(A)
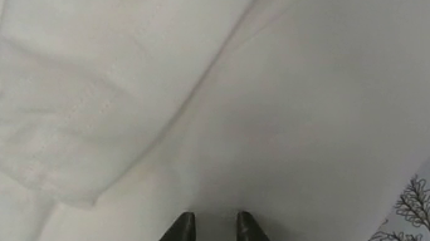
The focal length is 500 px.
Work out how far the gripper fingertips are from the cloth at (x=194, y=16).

about 2.4 inches

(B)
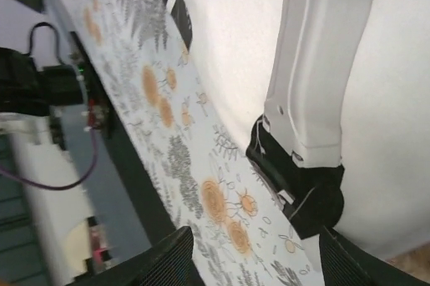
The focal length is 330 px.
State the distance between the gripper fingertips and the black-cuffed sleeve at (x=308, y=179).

about 1.3 inches

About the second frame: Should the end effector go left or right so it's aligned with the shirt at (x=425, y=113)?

right

